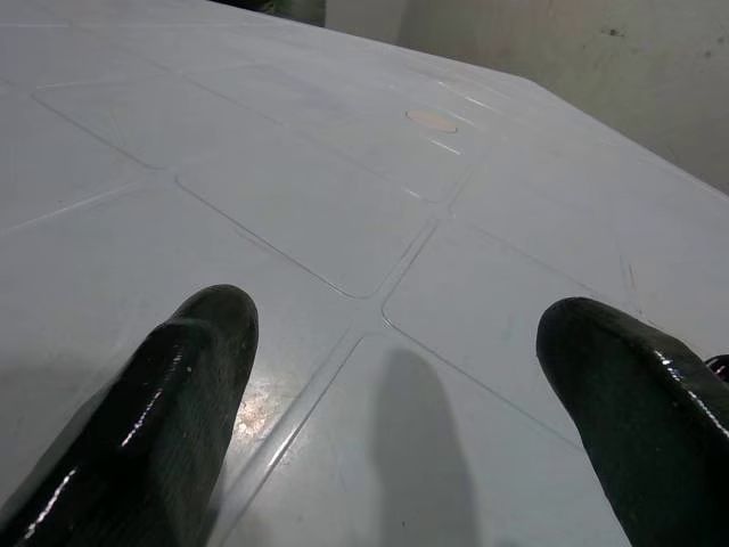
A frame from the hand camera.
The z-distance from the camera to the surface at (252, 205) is 21.2 cm.
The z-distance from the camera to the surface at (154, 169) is 21.6 cm.
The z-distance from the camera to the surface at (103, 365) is 12.3 cm.
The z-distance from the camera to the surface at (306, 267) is 18.5 cm.
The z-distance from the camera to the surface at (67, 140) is 21.6 cm.
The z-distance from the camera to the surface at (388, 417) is 13.5 cm.
